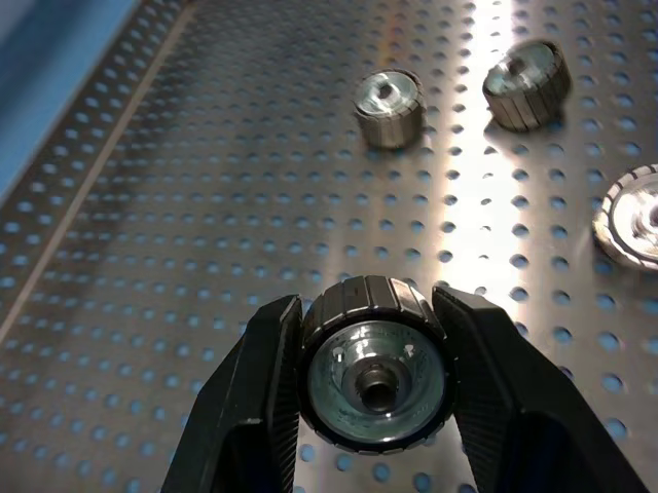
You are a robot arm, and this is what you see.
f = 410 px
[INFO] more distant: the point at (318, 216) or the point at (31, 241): the point at (31, 241)
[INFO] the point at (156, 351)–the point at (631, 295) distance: 227 mm
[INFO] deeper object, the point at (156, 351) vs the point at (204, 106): the point at (204, 106)
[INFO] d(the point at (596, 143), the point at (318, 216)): 145 mm
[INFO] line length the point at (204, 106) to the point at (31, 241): 162 mm
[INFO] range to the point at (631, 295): 161 mm
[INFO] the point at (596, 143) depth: 197 mm
